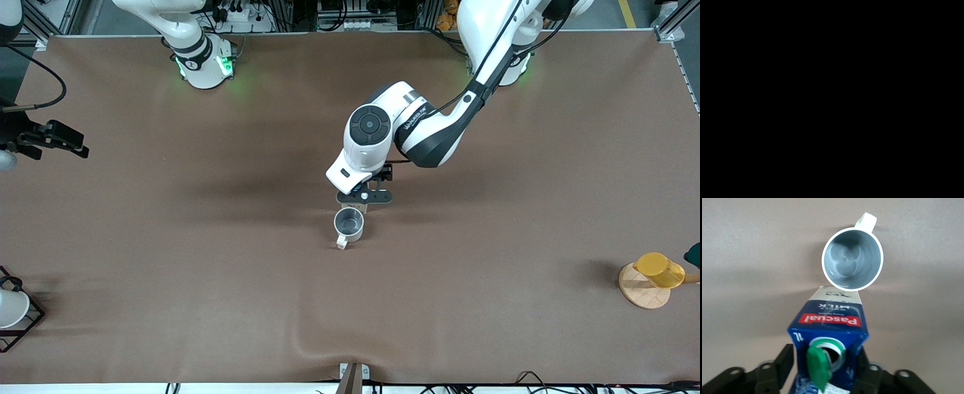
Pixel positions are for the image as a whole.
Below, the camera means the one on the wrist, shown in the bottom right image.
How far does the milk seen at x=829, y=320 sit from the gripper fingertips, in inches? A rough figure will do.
Approx. 2 in.
